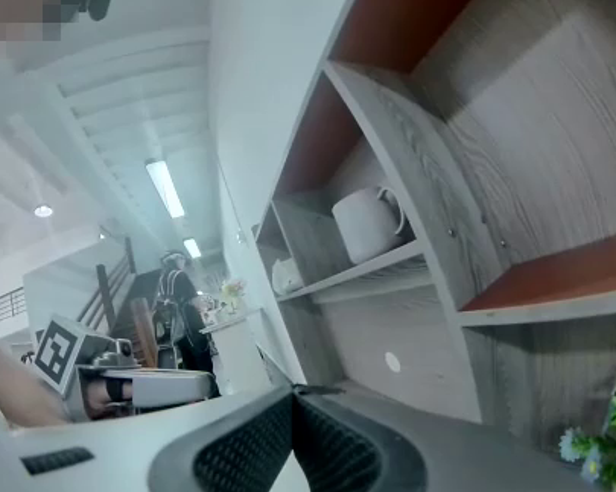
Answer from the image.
[INFO] camera-to-pixel (402, 357) distance: 43.5 cm
[INFO] farther of pixel (224, 107) and pixel (438, 369): Pixel (224, 107)
[INFO] how much farther pixel (276, 331) is than pixel (259, 195): 63.6 cm
[INFO] distance from camera to pixel (443, 346): 33.1 cm
[INFO] depth to pixel (84, 249): 285.1 cm
[INFO] distance from pixel (84, 249) to pixel (443, 346): 467.5 cm
